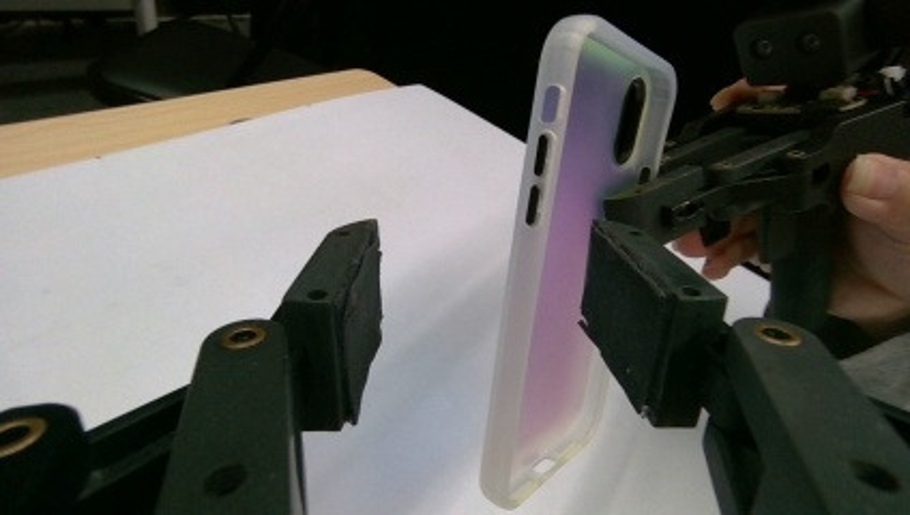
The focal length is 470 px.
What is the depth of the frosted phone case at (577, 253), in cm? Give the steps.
Actual span ≈ 15.1 cm
Edge pixels: (539, 484), (615, 29)
Span in the image = √((615 - 539)² + (484 - 29)²) = 461 px
Distance from the camera = focal length · actual span / span in the image = 470 · 15.1 / 461 = 15.4 cm
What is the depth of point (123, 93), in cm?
81.8
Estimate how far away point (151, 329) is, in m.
0.256
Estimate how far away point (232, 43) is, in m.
1.013
